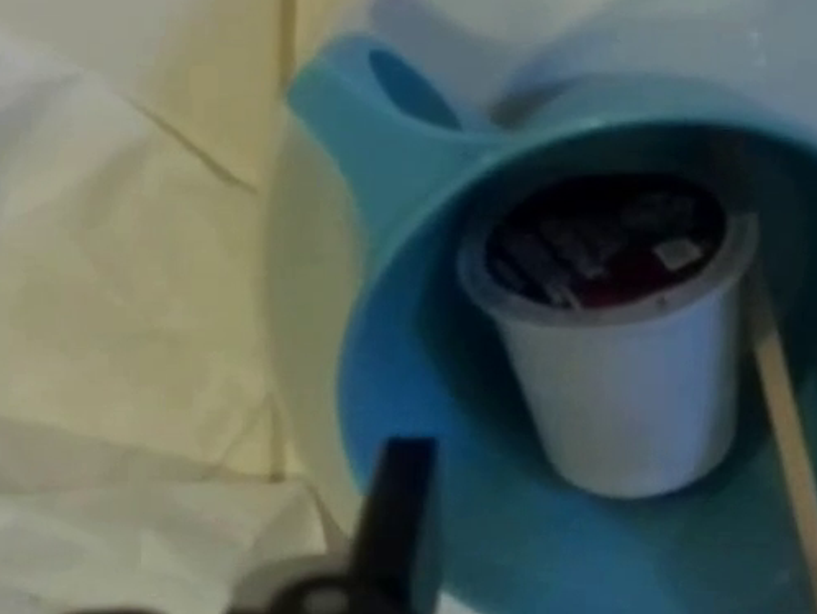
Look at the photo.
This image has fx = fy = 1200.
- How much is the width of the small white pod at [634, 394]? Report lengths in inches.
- Probably around 1.7 inches.
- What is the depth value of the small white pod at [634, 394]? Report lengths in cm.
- 19.5 centimetres or so.
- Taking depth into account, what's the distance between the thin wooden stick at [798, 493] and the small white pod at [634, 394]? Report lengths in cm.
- My estimate is 3.2 centimetres.
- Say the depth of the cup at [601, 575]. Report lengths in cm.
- 20.9 centimetres, roughly.
